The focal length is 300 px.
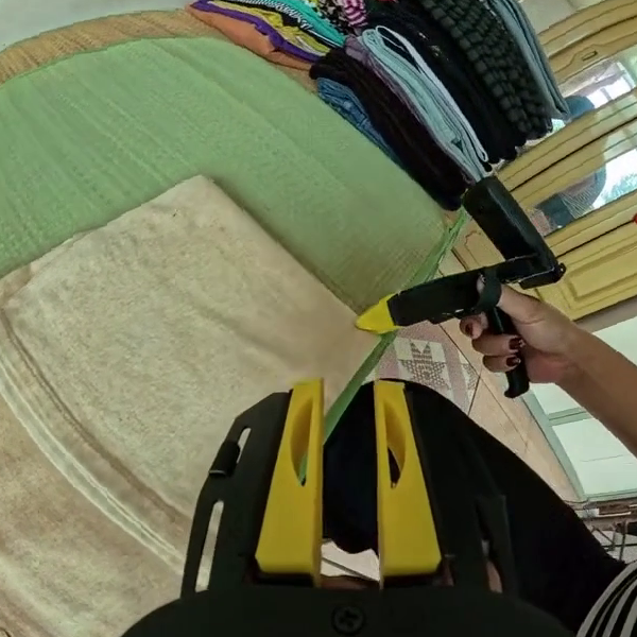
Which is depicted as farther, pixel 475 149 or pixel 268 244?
pixel 475 149

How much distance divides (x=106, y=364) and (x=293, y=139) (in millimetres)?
408

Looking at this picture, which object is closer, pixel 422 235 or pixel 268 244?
pixel 268 244

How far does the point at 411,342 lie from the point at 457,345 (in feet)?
1.320

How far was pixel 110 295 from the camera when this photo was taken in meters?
0.205

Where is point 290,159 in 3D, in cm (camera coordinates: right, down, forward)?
(-4.3, -22.6, 40.2)

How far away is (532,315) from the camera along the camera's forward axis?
8.23 inches

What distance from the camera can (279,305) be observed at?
266 millimetres

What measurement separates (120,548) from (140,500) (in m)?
0.036

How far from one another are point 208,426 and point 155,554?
0.315 ft

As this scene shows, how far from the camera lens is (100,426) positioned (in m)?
0.162

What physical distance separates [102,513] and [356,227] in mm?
396

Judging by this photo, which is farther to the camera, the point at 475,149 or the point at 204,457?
the point at 475,149

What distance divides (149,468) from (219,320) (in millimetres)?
122

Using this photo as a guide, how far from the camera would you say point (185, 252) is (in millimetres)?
249

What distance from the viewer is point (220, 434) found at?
0.638ft

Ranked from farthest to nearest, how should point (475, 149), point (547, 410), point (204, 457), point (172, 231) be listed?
point (547, 410) → point (475, 149) → point (172, 231) → point (204, 457)

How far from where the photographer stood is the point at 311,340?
0.263 meters

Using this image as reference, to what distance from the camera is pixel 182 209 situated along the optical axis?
26.7cm

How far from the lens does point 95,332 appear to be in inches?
7.41

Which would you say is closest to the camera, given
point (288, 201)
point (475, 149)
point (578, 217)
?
point (288, 201)

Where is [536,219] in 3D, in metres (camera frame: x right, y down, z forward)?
(1.050, -0.564, 1.228)

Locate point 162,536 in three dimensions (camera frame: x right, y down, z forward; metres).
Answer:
(-0.106, 0.130, 0.142)
